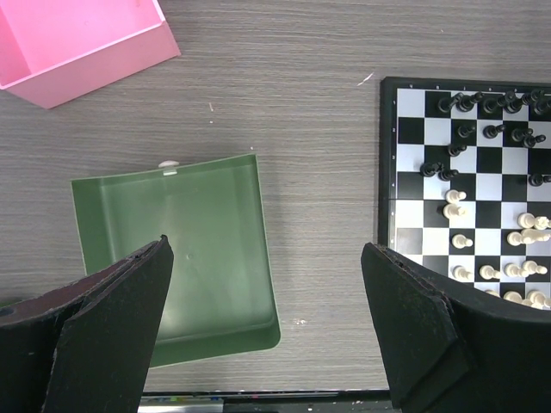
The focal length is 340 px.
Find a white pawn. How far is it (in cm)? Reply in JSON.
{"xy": [454, 195], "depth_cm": 38.5}
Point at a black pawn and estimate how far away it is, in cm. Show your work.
Position in the image: (446, 103)
Edge pixels: (439, 110), (457, 93)
Apparent size = √((457 − 439)² + (110 − 93)²) = 25 px
Real size ≈ 3.0 cm
Distance from the camera = focal length × real size ÷ apparent size = 340 × 3.0 ÷ 25 = 40.8 cm
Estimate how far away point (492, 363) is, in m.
0.063
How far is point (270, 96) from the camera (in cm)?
39.6
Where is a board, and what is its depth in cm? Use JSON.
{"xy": [494, 167], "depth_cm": 39.2}
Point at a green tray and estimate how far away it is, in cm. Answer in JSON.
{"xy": [205, 206], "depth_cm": 39.2}
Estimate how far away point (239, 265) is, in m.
0.394
